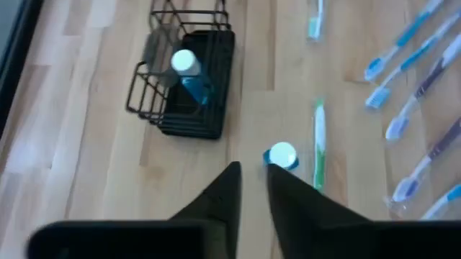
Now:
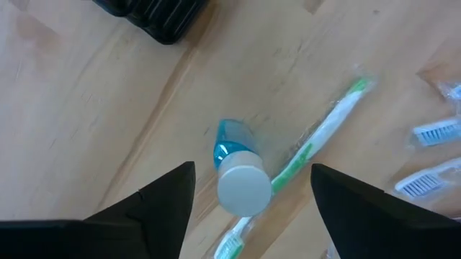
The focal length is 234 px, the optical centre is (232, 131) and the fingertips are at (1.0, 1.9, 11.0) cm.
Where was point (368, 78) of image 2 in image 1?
[320, 97]
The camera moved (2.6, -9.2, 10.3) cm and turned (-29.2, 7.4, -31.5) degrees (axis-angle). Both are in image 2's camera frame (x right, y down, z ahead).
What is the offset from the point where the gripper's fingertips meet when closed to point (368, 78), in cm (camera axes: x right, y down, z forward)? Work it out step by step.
Match in image 1: (320, 97)
Lens distortion: small
Corrected for the turn = (320, 97) rotated by (29.2, -7.4, 31.5) degrees = (339, 20)
Parallax in y = 20 - 78 = -58 px
Pixels from centre = 20 - 131 = -111 px
Depth = (focal length · move down - pixels from centre · move ahead) / parallax = (234 · (-9.2) - (-111) · 10.3) / (-58) = (-2152.8 - (-1143.3)) / (-58) = -1009.5 / (-58) = 17.4 cm
Right of the camera = (x - centre x) · depth / focal length = (368 - 232) · 17.4 / 234 = 10.1 cm
Down from the camera = (y - centre y) · depth / focal length = (78 - 131) · 17.4 / 234 = -3.9 cm
Offset = (right, down, depth) - fingertips = (10.1, -3.9, 17.4) - (1.0, 1.9, 11.0) = (9.1, -5.8, 6.4) cm
Between the fingers? no
